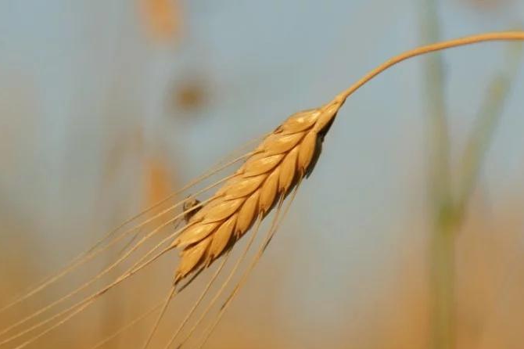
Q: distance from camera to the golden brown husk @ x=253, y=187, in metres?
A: 0.259 metres or so.
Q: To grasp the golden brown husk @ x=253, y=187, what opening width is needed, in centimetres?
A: I'd estimate 1.1 centimetres.
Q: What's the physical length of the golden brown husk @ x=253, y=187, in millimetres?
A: close to 53 millimetres
